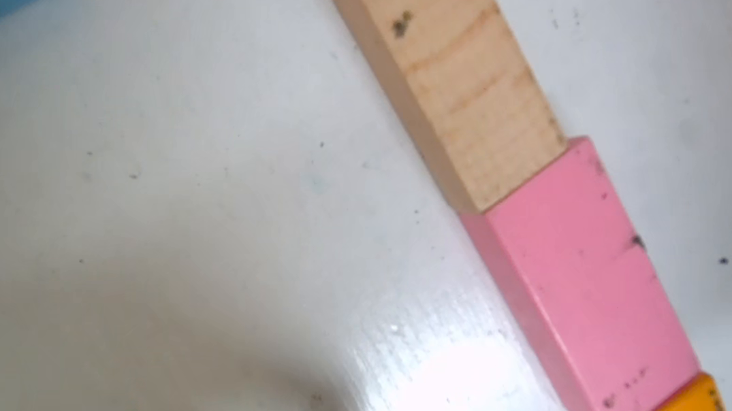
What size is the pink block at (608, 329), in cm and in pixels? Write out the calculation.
True size ≈ 5.9 cm
Opposite edges: (527, 182), (653, 410)
Size in the image = √((653 − 527)² + (410 − 182)²) = 260 px
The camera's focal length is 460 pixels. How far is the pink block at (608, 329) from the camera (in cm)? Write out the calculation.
Distance from the camera = focal length × true size / size in the image = 460 × 5.9 / 260 = 10.4 cm
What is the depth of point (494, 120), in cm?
9.5
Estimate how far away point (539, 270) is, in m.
0.099
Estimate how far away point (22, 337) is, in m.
0.092
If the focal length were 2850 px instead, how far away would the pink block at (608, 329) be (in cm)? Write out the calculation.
Distance from the camera = focal length × true size / size in the image = 2850 × 5.9 / 260 = 64.7 cm
